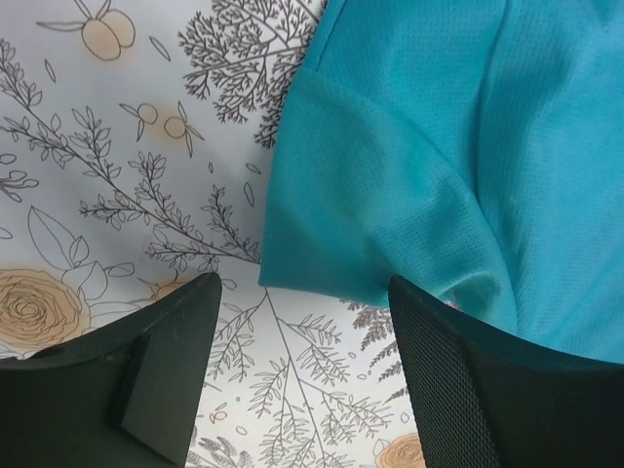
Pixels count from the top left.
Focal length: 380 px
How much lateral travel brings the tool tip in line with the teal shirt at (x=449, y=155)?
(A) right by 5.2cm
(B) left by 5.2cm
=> (A) right by 5.2cm
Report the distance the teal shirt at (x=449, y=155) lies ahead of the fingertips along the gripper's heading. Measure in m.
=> 0.025m
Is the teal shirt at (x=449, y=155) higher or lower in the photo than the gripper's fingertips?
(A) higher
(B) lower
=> (A) higher
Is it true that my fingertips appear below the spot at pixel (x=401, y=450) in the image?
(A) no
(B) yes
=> (A) no
